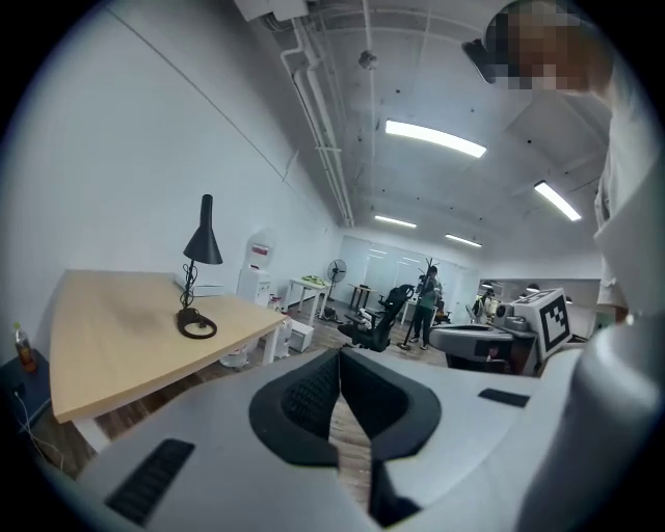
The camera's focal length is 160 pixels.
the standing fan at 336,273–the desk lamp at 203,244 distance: 4.88 metres
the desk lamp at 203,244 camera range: 0.44 metres
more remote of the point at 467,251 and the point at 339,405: the point at 467,251
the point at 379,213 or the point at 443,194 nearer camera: the point at 443,194
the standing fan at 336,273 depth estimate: 5.29 metres
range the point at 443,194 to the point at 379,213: 2.12 metres
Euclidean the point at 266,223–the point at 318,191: 1.78 metres
